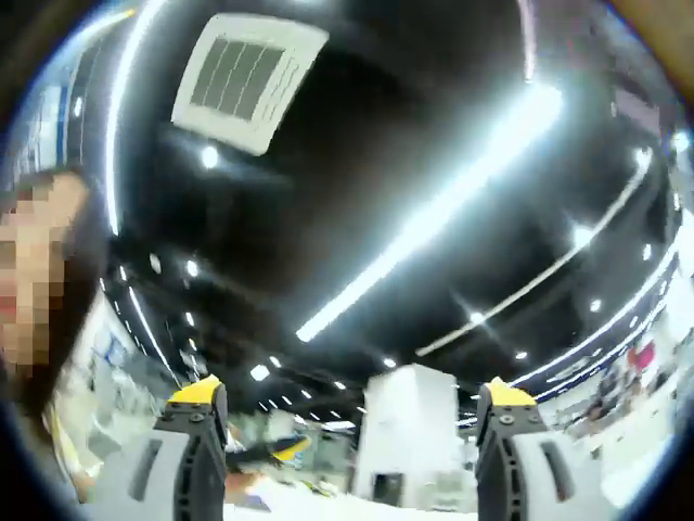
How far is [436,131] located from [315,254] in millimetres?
1605

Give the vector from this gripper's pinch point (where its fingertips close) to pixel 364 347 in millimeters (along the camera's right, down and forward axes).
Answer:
(224, 1062, 3330)

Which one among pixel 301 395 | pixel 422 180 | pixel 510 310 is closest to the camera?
pixel 422 180

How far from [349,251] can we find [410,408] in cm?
233.6

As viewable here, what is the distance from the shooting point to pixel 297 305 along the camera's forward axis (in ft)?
9.26

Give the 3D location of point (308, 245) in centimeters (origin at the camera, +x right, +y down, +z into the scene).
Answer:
(-41.0, -30.3, 222.8)

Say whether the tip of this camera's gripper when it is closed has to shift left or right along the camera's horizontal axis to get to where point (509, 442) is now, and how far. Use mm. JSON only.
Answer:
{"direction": "right", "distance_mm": 41}

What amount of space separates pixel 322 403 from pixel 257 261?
417.0 cm

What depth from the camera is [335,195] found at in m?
1.86

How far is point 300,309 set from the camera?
287.3 centimetres

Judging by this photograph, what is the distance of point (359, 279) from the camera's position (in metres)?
2.20

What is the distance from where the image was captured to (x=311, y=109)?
138.0 cm

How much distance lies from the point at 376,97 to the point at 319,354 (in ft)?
11.92

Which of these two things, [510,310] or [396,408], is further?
[396,408]

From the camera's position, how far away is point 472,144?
4.505ft

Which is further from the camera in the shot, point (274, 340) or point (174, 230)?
point (274, 340)

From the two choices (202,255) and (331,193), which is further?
(202,255)

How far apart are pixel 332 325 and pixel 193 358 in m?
4.49

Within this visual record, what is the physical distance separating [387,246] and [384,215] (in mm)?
321

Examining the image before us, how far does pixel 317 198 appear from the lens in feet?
6.20

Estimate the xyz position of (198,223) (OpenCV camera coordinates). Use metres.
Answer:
(-1.744, -0.618, 2.175)

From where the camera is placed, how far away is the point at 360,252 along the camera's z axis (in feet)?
7.20

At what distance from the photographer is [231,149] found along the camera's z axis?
5.286 feet

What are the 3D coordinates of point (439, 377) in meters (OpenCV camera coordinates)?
(1.465, 1.643, 3.272)

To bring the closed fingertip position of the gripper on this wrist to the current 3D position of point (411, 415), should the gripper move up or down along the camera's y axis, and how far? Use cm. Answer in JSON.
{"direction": "down", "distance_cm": 186.0}

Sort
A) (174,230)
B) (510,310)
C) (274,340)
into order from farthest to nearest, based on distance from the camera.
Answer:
(274,340) > (510,310) > (174,230)

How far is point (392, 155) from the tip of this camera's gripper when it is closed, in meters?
1.78
